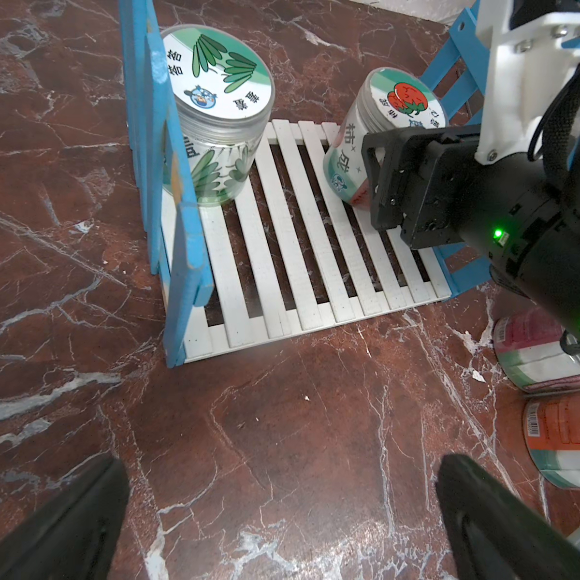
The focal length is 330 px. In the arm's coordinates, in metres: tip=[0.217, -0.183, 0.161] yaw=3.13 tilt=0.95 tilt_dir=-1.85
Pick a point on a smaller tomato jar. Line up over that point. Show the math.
Smaller tomato jar: pixel (395, 103)
Where the gripper would land: (205, 458)
Error right in the image ≈ 0.117 m
Error up in the image ≈ 0.250 m
Image right, in the arm's axes = (cos(yaw), sin(yaw)) = (cos(3.13), sin(3.13)) = (-1.000, 0.012)
Image up, in the arm's axes = (-sin(yaw), cos(yaw)) = (-0.012, -1.000)
Move = error right × image right + error up × image up = 0.117 × (-1.000, 0.012) + 0.250 × (-0.012, -1.000) = (-0.120, -0.249) m
New position = tip + move = (0.217, -0.183) + (-0.120, -0.249) = (0.097, -0.432) m
Distance to move = √((-0.120)² + (-0.249)²) = 0.276 m
Lined up already (within 0.02 m)? 0.276 ≥ 0.02, so no
